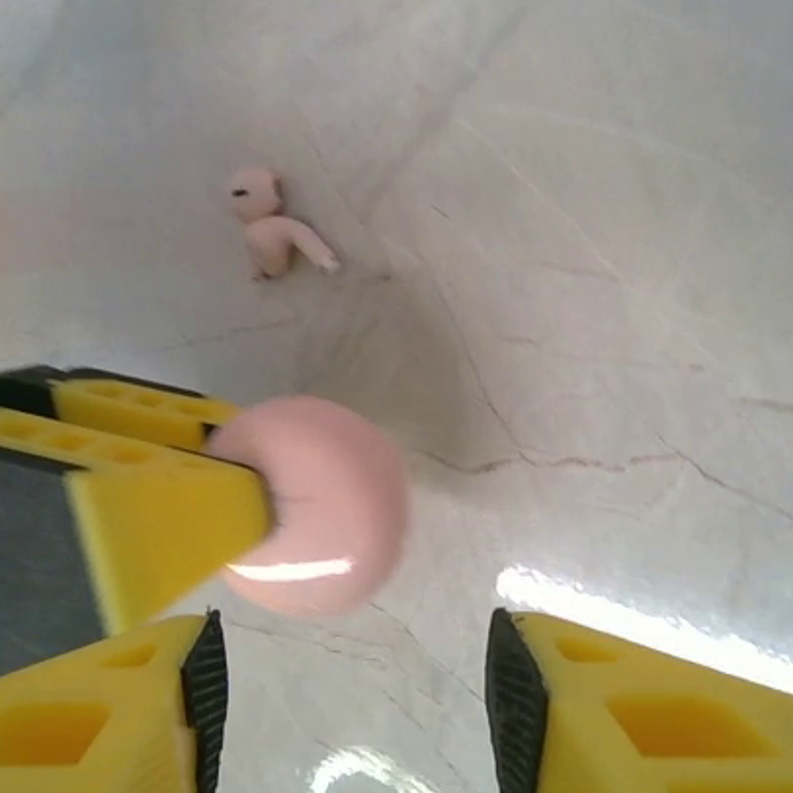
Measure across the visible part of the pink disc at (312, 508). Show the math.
True size ~ 4.7 cm
Edge pixels: (297, 397), (327, 614)
Size in the image = sqrt((327 - 297)**2 + (614 - 397)**2) = 219 px
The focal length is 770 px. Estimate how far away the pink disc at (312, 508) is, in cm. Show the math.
Depth = focal length * true size / size in the image = 770 * 4.7 / 219 = 16.5 cm
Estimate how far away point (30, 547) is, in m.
0.144
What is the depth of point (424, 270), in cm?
18.7
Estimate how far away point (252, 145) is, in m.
0.229
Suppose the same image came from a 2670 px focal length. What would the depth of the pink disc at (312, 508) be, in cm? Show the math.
Depth = focal length * true size / size in the image = 2670 * 4.7 / 219 = 57.3 cm
